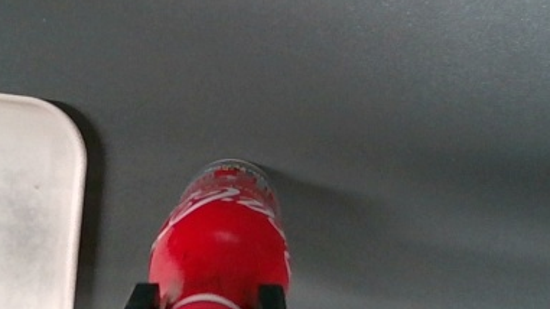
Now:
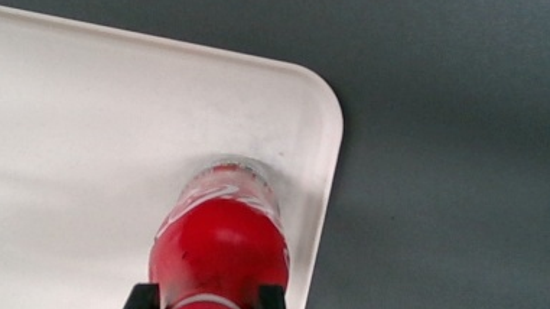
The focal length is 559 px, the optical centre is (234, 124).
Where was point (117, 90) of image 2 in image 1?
out of view
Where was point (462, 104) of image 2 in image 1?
[214, 122]
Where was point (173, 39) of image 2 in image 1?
out of view
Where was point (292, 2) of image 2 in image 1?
[28, 31]
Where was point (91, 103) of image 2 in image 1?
out of view
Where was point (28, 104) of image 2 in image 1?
out of view
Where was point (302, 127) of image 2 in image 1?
[51, 159]
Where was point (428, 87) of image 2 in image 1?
[176, 107]
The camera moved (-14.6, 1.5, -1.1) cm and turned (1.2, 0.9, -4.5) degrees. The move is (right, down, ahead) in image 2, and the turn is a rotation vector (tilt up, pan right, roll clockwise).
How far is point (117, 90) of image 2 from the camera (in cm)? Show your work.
Same point in image 1: out of view, so can't triangulate
Estimated depth ≈ 31.8 cm
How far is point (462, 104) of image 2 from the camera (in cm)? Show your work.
Same point in image 1: (214, 122)
Lens distortion: small
Corrected for the turn = (214, 122) rotated by (-1.2, -0.9, 4.5) degrees = (205, 132)
Disparity in x = 205 - 462 = -257 px
Pixels from centre = 205 - 234 = -29 px
Depth = (focal length · move right - pixels from centre · move ahead) / disparity = (559 · (-14.6) - (-29) · (-1.1)) / (-257) = (-8161.4 - 31.9) / (-257) = -8193.3 / (-257) = 31.9 cm
